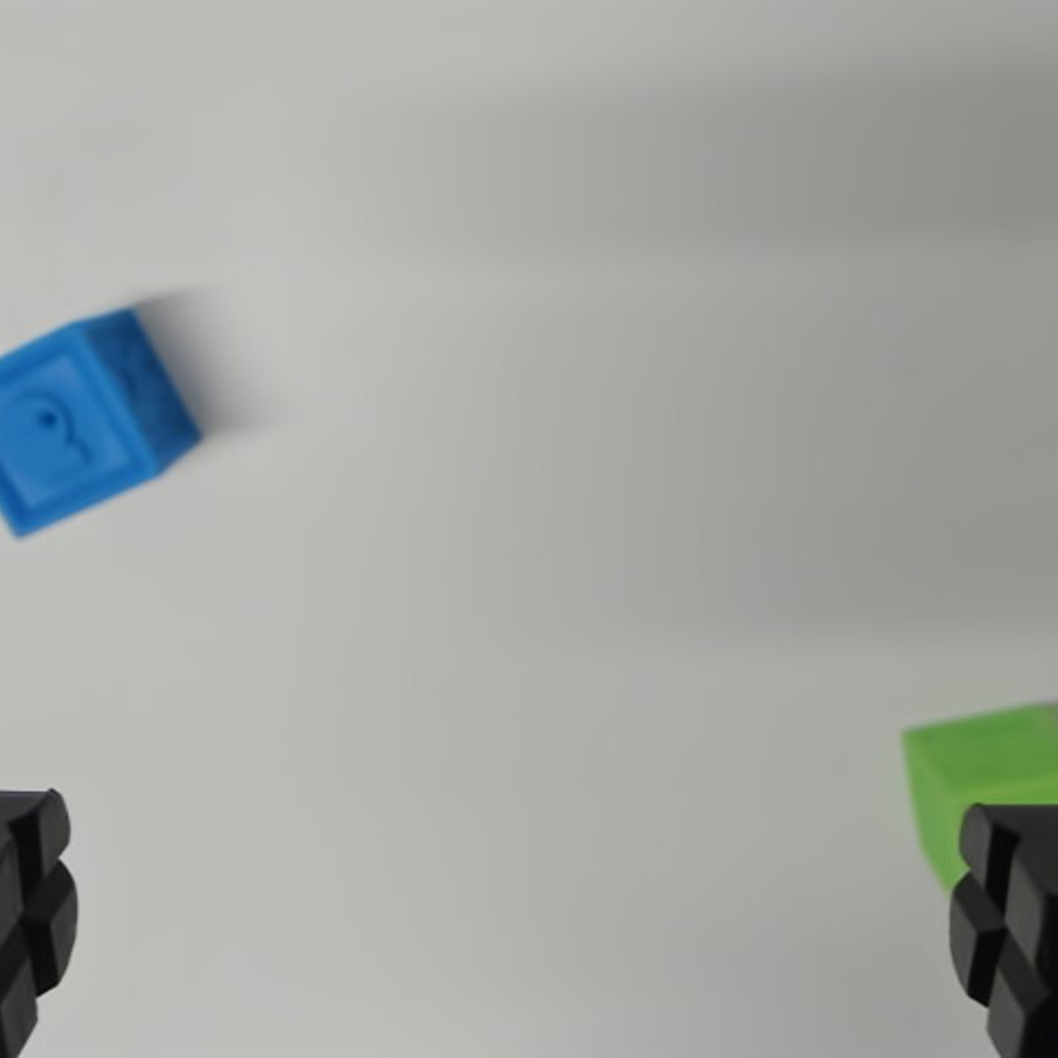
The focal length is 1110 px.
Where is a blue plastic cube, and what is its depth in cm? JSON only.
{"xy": [76, 417], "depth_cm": 36.0}
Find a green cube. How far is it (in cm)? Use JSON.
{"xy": [1028, 754], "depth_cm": 40.6}
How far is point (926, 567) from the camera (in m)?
0.42
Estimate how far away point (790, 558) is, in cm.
42.1
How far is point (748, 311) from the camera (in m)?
0.40
